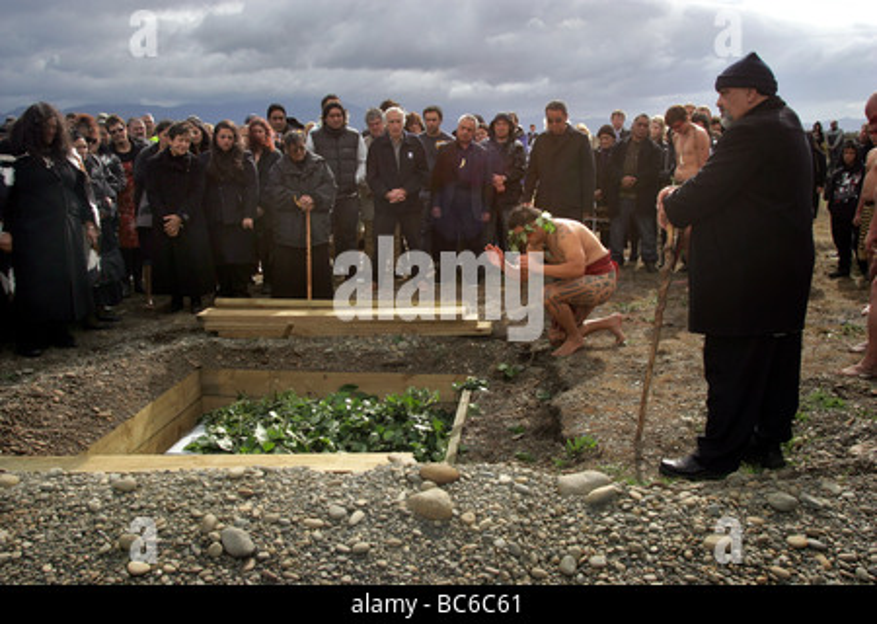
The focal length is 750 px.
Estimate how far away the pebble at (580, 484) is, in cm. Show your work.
Opposite edges: (556, 488), (611, 477)
Actual size ≈ 27.0 cm
Size in the image = √((611 − 556)² + (488 − 477)²) = 56 px
Distance = focal length × actual size / size in the image = 750 × 27.0 / 56 = 361.6 cm
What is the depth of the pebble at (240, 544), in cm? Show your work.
Opposite edges: (220, 542), (253, 542)
Actual size ≈ 14.2 cm
Size in the image = 253 − 220 = 33 px
Distance = focal length × actual size / size in the image = 750 × 14.2 / 33 = 322.7 cm
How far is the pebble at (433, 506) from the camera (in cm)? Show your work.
Opposite edges: (407, 504), (454, 504)
Actual size ≈ 21.3 cm
Size in the image = 454 − 407 = 47 px
Distance = focal length × actual size / size in the image = 750 × 21.3 / 47 = 339.9 cm
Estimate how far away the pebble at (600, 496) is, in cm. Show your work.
Opposite edges: (584, 500), (620, 488)
Actual size ≈ 17.8 cm
Size in the image = √((620 − 584)² + (500 − 488)²) = 38 px
Distance = focal length × actual size / size in the image = 750 × 17.8 / 38 = 351.3 cm
